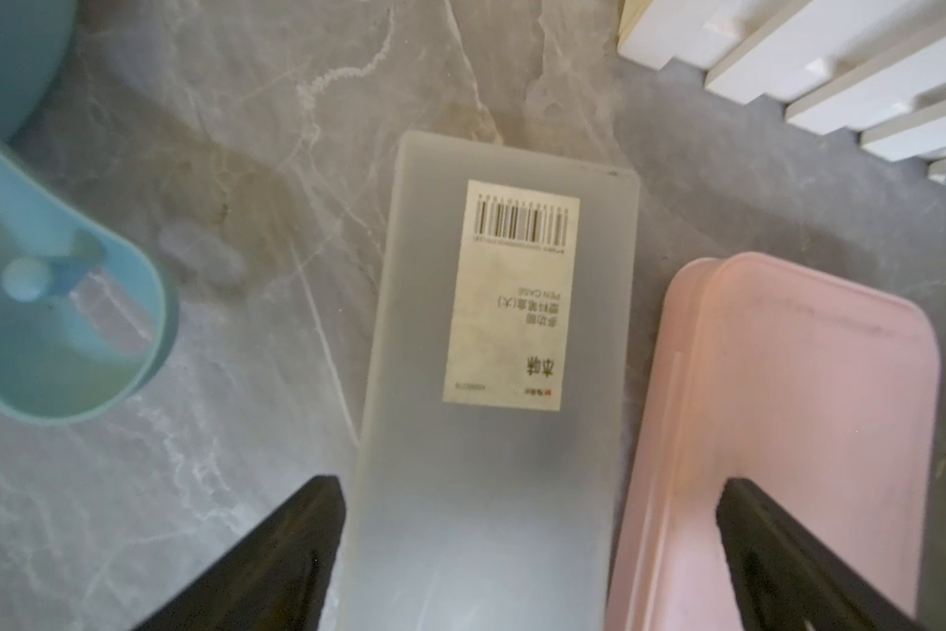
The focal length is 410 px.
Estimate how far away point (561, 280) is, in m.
0.114
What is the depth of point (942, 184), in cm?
17.4
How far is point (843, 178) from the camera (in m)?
0.165
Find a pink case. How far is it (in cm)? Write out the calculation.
Pixel: (789, 422)
Opposite edges: (638, 444), (929, 476)
Size in pixels = sqrt((929 - 638)^2 + (476 - 444)^2) = 293 px
Actual size: about 9.1 cm
Depth = focal length * actual size / size in pixels = 410 * 9.1 / 293 = 12.7 cm
